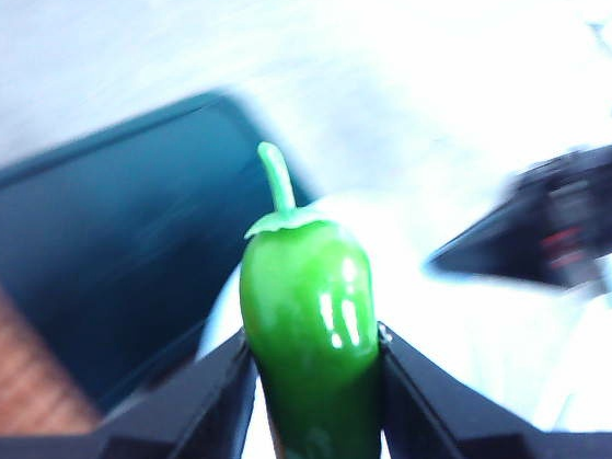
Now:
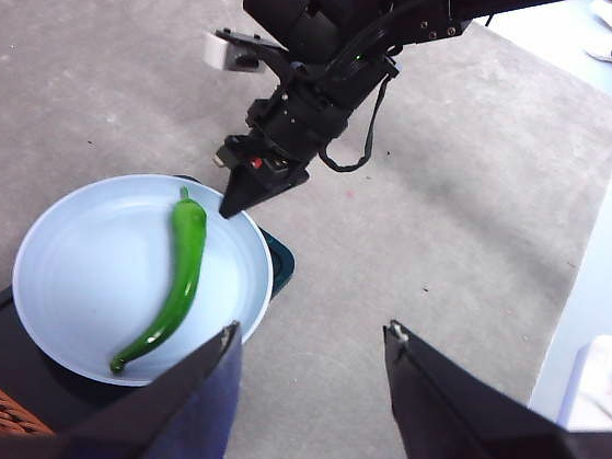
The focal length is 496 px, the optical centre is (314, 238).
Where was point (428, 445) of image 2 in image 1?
on the gripper
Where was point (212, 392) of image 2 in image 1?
on the gripper
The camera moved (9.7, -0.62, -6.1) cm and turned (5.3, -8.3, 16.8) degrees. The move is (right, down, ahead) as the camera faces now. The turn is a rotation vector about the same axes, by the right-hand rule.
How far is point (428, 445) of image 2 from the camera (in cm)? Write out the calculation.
Match in image 1: it moves with the camera, so can't triangulate
Depth by eye ≈ 9.8 cm
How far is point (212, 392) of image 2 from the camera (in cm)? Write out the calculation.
Match in image 1: it moves with the camera, so can't triangulate
Depth by eye ≈ 10.3 cm
